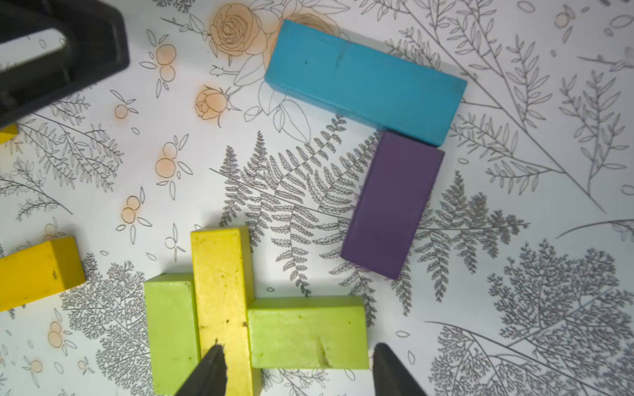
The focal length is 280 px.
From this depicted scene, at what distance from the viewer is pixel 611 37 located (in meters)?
0.14

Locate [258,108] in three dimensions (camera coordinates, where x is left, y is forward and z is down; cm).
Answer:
(3.2, 15.2, -4.6)

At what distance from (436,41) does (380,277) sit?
11.3 cm

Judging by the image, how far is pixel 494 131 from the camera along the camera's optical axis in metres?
0.14

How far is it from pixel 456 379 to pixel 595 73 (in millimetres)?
150

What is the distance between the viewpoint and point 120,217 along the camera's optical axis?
0.16m

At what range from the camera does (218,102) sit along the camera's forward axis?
154 mm

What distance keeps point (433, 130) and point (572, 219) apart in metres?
0.08

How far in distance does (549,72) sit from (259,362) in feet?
0.63

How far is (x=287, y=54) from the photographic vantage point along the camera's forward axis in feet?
0.45

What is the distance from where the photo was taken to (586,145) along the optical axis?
14.0 cm

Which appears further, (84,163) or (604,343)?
(84,163)

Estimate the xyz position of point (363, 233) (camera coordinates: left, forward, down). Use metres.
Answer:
(-0.021, 0.135, 0.016)

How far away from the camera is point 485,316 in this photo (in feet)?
0.48

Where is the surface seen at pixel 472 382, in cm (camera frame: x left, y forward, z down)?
(-7.7, 14.8, 8.7)

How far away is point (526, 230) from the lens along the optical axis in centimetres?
14.3

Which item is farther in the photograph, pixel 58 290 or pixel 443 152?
pixel 58 290

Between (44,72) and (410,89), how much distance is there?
0.429 feet

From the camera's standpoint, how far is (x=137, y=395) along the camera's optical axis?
0.17m

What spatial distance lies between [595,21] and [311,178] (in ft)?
0.47

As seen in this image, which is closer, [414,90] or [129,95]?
[414,90]
